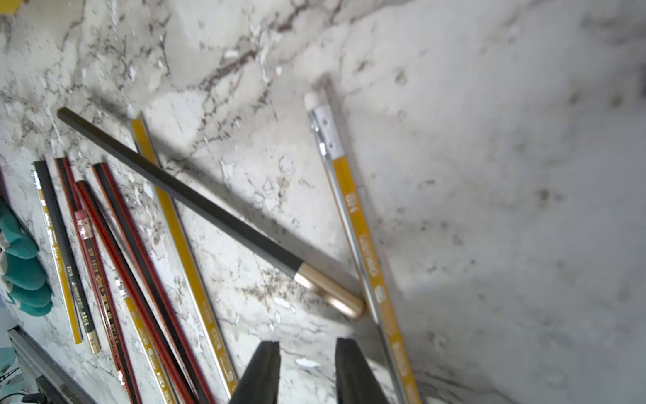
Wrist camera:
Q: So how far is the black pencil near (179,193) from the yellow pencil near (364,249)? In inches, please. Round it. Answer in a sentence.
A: A string stretched from the black pencil near (179,193) to the yellow pencil near (364,249) would measure 3 inches.
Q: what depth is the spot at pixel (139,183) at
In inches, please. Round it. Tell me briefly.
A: The depth of the spot at pixel (139,183) is 6 inches.
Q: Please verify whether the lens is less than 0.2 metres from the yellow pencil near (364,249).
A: Yes
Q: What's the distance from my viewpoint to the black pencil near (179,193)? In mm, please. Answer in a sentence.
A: The distance from the camera to the black pencil near (179,193) is 115 millimetres.
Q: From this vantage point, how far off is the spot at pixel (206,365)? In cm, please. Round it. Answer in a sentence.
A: In this image, the depth of the spot at pixel (206,365) is roughly 16 centimetres.
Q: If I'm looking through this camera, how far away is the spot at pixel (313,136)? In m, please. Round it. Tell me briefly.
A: The spot at pixel (313,136) sits 0.09 metres from the camera.
